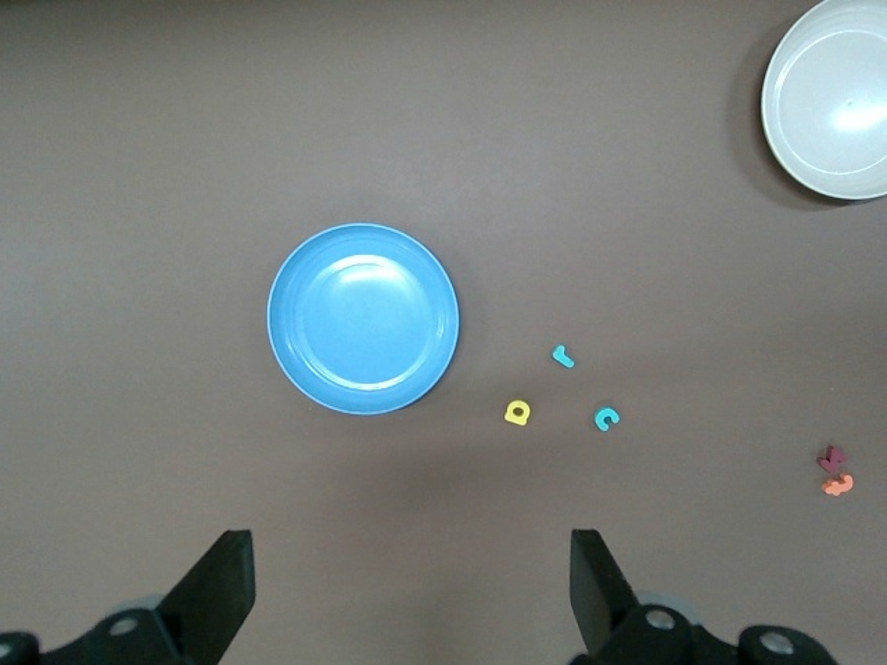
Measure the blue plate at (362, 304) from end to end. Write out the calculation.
Real span ≈ 19.7 cm
Opposite edges: (363, 223), (363, 413)
Span in the image = 413 − 223 = 190 px
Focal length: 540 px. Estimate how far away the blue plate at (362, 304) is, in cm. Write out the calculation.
Depth = focal length × real span ÷ span in the image = 540 × 19.7 ÷ 190 = 56.0 cm
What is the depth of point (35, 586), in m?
0.62
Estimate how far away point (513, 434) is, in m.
0.59
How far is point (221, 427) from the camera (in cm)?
59.4
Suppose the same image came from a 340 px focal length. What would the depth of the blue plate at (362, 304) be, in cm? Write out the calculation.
Depth = focal length × real span ÷ span in the image = 340 × 19.7 ÷ 190 = 35.3 cm
